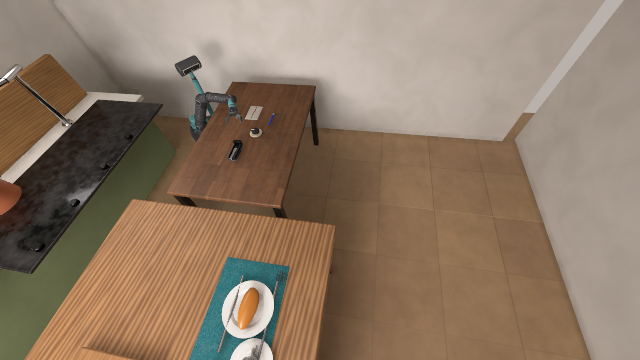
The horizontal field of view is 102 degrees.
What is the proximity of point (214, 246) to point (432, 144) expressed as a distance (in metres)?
2.637

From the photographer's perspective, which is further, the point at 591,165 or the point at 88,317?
the point at 591,165

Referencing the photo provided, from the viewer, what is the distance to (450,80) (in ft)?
8.462

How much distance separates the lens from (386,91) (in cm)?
280.2

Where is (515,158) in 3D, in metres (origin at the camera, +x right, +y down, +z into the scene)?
(2.212, -0.243, 2.929)

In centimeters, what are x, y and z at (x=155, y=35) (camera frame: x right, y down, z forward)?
(-173.0, -152.0, 272.3)

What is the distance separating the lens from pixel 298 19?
2.351m

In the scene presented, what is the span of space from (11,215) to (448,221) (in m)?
3.461

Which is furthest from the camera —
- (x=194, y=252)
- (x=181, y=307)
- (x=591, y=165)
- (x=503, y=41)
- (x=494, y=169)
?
(x=494, y=169)

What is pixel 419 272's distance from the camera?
228.6cm

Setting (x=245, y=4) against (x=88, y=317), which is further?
(x=245, y=4)

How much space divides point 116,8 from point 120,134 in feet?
4.609

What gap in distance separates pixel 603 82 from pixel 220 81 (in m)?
3.558

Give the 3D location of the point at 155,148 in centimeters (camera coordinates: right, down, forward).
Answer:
(-185.3, -35.5, 291.6)

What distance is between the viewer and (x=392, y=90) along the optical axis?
9.121 feet

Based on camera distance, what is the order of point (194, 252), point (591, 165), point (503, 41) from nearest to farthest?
point (194, 252) < point (591, 165) < point (503, 41)

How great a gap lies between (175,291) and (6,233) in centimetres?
121.2

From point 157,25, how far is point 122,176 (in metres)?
1.563

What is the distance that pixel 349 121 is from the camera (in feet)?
10.621

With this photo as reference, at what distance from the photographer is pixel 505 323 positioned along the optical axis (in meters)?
2.027

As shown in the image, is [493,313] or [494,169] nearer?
[493,313]

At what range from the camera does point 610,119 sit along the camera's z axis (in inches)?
75.24

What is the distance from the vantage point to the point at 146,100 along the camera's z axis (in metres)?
3.545
